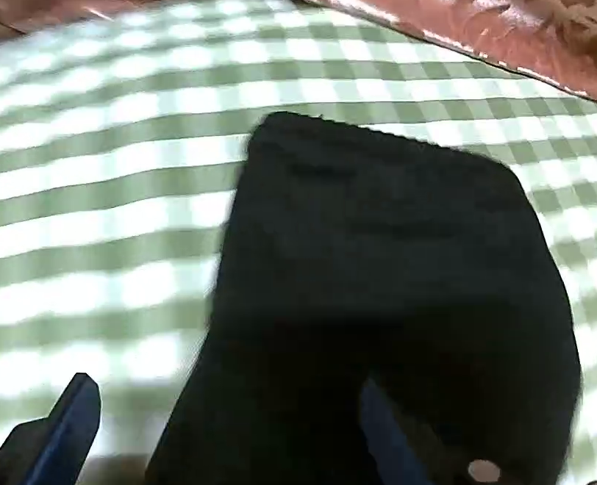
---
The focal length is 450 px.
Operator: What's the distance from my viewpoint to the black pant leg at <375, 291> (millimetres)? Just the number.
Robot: 157
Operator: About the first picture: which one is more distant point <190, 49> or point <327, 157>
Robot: point <190, 49>
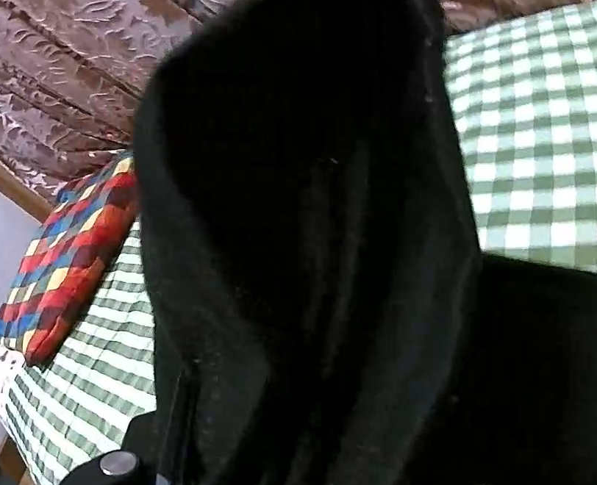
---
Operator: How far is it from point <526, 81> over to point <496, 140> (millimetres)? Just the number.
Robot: 69
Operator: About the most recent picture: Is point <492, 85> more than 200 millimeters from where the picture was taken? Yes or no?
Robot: yes
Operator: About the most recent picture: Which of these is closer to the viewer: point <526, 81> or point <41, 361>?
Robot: point <526, 81>
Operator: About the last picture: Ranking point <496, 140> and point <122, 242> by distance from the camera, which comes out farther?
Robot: point <122, 242>
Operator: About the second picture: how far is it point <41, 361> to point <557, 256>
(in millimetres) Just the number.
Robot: 639
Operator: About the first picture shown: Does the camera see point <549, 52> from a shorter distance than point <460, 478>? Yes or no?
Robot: no
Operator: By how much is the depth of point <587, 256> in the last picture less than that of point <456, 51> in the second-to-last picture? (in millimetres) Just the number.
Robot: 37
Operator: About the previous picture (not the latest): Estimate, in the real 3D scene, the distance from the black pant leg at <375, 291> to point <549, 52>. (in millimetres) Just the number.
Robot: 219
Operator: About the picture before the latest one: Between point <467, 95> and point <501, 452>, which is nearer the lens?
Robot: point <501, 452>
